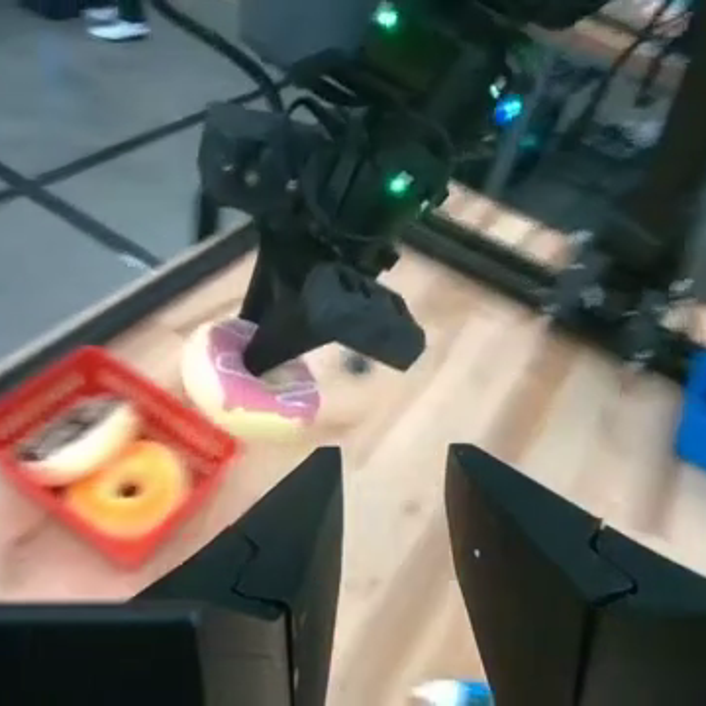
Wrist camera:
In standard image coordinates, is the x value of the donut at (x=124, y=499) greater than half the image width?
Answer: no
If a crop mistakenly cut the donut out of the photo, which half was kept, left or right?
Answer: right
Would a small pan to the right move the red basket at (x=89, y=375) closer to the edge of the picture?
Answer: yes
